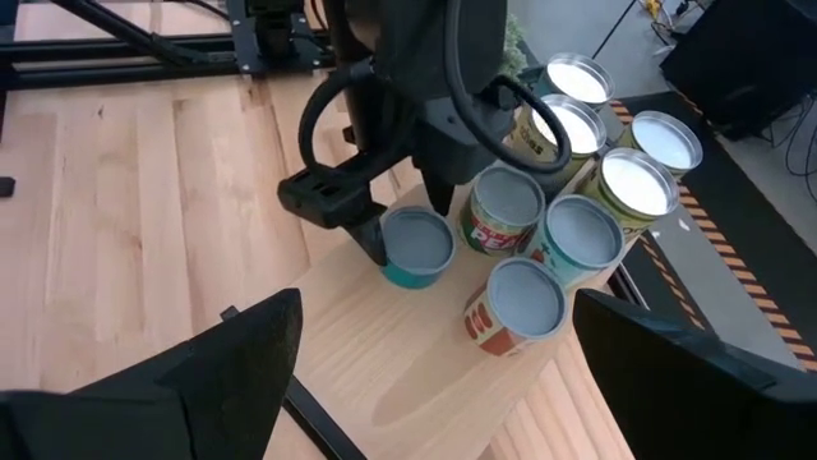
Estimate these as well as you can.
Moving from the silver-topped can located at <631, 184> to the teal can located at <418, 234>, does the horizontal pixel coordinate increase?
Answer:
No
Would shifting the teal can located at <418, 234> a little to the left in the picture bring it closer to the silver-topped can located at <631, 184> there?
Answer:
No
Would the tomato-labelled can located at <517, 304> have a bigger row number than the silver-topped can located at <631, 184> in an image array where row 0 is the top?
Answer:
Yes
